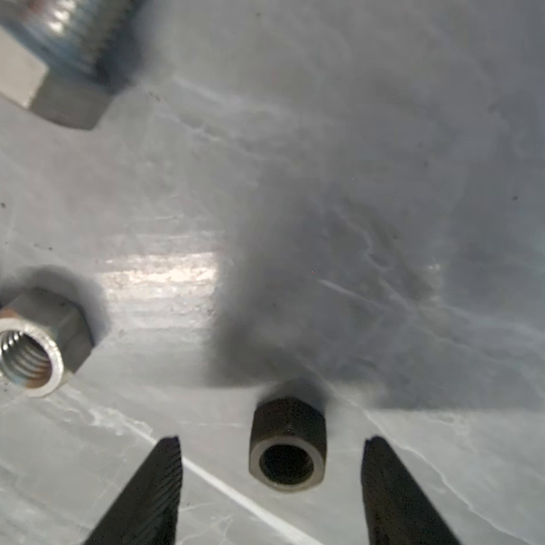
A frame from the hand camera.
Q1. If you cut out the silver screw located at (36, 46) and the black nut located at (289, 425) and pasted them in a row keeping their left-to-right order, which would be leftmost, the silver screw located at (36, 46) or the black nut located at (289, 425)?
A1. the silver screw

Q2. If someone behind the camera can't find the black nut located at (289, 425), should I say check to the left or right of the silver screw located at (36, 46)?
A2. right

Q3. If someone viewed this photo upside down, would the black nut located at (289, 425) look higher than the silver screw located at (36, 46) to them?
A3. yes

